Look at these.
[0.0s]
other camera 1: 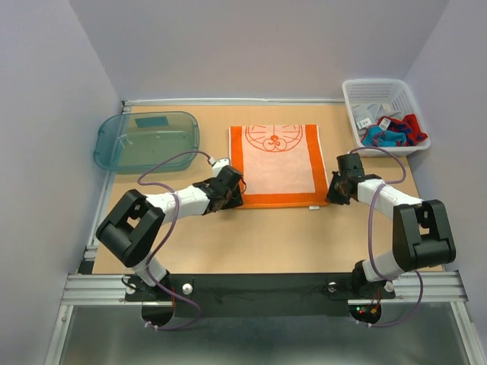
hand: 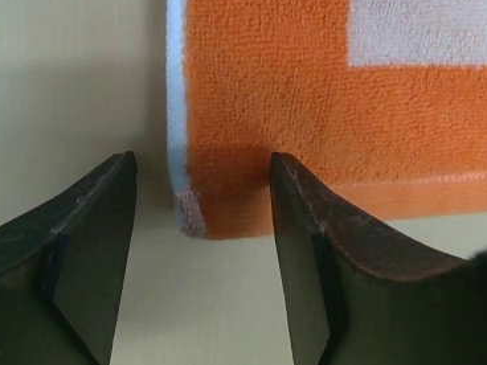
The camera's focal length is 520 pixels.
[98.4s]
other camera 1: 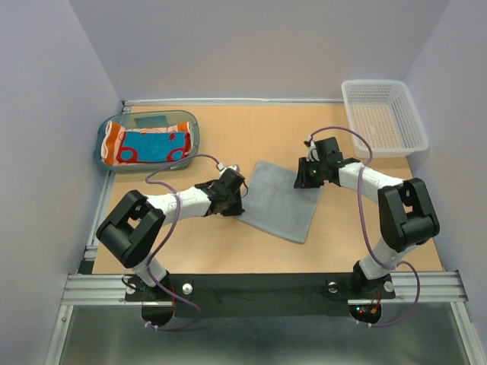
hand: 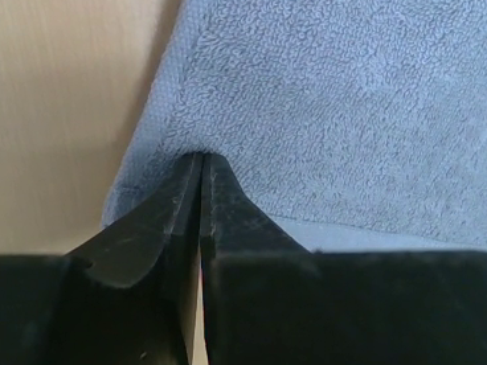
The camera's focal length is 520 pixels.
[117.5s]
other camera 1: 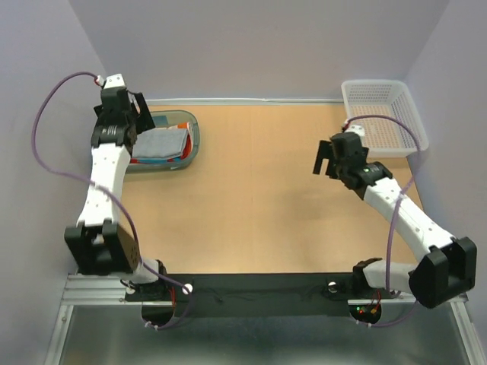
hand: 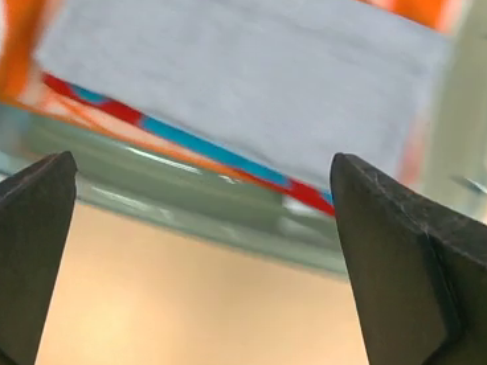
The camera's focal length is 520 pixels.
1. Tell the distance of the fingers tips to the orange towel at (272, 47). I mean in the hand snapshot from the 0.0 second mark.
about 3.9 centimeters
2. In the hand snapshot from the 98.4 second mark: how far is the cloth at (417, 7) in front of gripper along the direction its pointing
about 3.2 centimeters
